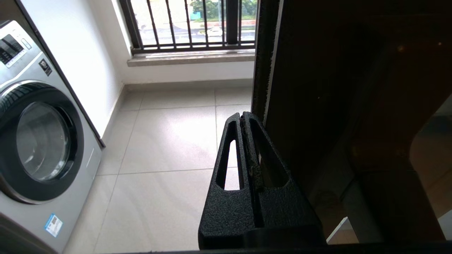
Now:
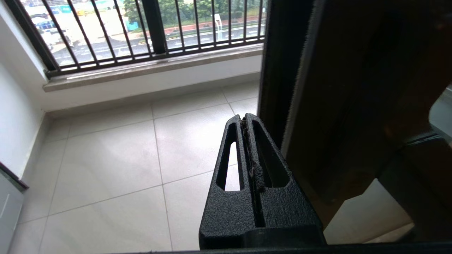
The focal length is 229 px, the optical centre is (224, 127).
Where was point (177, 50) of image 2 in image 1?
[249, 43]
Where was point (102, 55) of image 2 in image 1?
[180, 39]
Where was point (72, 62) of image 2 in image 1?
[154, 42]
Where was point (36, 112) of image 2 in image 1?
[117, 83]
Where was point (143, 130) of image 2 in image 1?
[205, 115]
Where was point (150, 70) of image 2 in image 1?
[220, 58]
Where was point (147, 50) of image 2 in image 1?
[221, 40]
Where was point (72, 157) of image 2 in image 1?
[142, 127]
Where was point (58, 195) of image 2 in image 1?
[127, 158]
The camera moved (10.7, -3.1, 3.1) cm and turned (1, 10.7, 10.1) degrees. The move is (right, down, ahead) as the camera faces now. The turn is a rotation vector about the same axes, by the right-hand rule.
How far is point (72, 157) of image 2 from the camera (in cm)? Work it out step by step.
In image 1: (142, 127)
Lens distortion: small
Corrected for the turn = (142, 127) rotated by (-1, -10.7, -10.1) degrees = (92, 151)
Shift in x = 92 - 72 = 20 px
Pixels from centre = 92 - 224 = -132 px
Depth = (focal length × move right - pixels from centre × move ahead) / shift = (229 × 10.7 - (-132) × 3.1) / 20 = (2450.3 - (-409.2)) / 20 = 2859.5 / 20 = 143.0 cm
